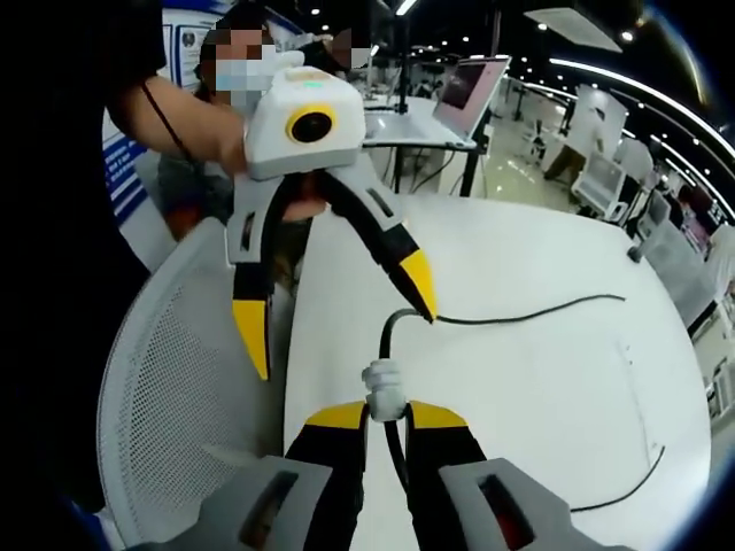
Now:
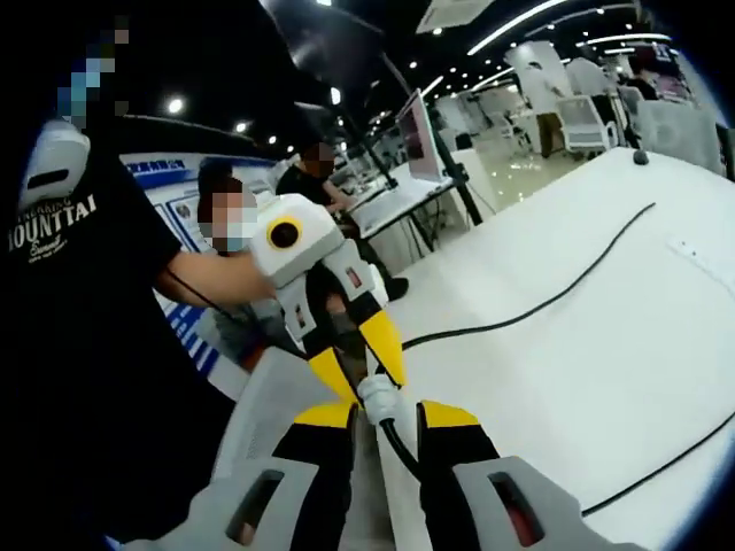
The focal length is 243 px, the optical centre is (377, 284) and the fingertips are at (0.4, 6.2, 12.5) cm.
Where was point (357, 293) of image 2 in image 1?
[390, 223]
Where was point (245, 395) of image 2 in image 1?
[162, 272]
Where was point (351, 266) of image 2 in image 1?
[374, 189]
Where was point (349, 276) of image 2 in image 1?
[375, 199]
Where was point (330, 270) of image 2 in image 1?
[345, 185]
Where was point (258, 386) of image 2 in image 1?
[181, 264]
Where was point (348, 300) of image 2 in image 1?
[379, 228]
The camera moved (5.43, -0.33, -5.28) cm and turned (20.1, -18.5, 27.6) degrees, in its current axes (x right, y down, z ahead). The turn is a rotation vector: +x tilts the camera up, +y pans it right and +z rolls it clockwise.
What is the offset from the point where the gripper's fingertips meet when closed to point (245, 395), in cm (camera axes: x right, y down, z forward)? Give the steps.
Match in image 1: (162, 272)
Lens distortion: too large to triangulate
Depth by eye ≈ 26.1 cm
Right of the camera ≈ -17.3 cm
Down from the camera ≈ 14.5 cm
Offset = (right, down, depth) − fingertips = (-17.3, 14.5, 26.1) − (0.4, 6.2, 12.5) = (-17.7, 8.3, 13.6) cm
If I closed now, would that point be between the fingertips? no
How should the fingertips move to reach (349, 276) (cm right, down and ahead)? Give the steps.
Match in image 1: (375, 199)
Lens distortion: small
Corrected for the turn = (375, 199) rotated by (-20.1, 18.5, -27.6) degrees = (433, 275)
Shift in x = 433 − 349 = 84 px
Pixels from centre = 433 − 377 = 56 px
Depth = (focal length × move right − pixels from centre × move ahead) ÷ shift = (243 × 5.43 − 56 × (-5.28)) ÷ 84 = (1319.49 − (-295.68)) ÷ 84 = 1615.17 ÷ 84 = 19.2 cm
Right of the camera = (x − centre x) × depth ÷ focal length = (349 − 377) × 19.2 ÷ 243 = -2.2 cm
Down from the camera = (y − centre y) × depth ÷ focal length = (276 − 284) × 19.2 ÷ 243 = -0.6 cm
Offset = (right, down, depth) − fingertips = (-2.2, -0.6, 19.2) − (0.4, 6.2, 12.5) = (-2.6, -6.8, 6.7) cm
If I closed now, would that point be between the fingertips? no
